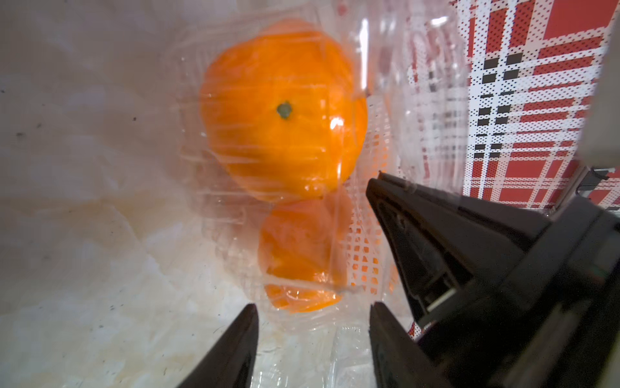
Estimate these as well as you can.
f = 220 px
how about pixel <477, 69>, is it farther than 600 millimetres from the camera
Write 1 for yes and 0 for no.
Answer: 0
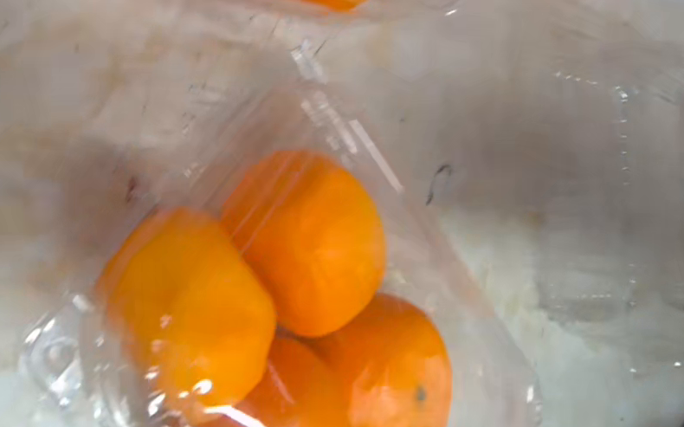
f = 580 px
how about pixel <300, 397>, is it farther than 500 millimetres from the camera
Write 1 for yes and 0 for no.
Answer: 0
